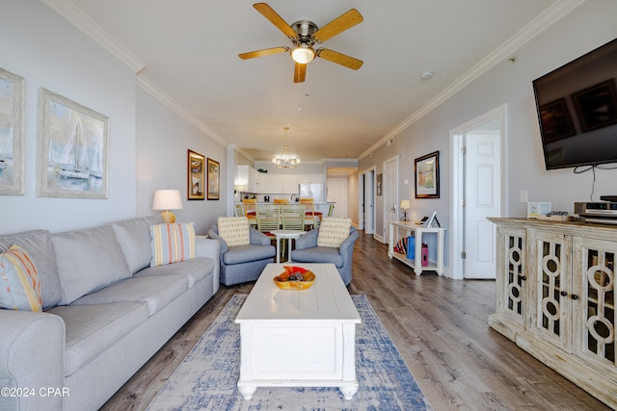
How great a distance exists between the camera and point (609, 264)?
1534 millimetres

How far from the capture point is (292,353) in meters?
1.56

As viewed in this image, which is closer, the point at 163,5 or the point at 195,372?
the point at 195,372

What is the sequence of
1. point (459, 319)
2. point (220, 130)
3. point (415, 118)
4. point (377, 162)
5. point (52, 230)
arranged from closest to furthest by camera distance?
point (52, 230)
point (459, 319)
point (415, 118)
point (220, 130)
point (377, 162)

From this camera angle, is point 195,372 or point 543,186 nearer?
point 195,372

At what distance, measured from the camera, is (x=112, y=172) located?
280 centimetres

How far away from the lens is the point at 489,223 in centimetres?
378

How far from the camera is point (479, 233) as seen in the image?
3793 mm

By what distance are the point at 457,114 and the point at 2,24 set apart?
14.9 feet

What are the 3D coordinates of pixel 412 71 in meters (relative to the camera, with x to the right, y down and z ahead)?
(1.27, -1.65, 3.25)

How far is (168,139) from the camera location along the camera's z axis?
13.8 ft

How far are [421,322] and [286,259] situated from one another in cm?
300

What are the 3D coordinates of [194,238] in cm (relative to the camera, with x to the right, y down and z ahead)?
(-131, 38, 304)

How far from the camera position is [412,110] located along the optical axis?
464 centimetres

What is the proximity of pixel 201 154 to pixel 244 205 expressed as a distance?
1.38m

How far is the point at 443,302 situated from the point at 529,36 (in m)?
2.79

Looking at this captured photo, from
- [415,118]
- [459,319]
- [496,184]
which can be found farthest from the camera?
[415,118]

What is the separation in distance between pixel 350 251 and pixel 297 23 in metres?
2.64

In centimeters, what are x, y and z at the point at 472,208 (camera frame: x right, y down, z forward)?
(235, 4, 379)

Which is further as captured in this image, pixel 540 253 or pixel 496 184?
pixel 496 184

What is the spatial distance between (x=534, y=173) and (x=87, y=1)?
4.15 metres

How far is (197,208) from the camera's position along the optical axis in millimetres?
5242

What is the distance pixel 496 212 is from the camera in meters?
3.79
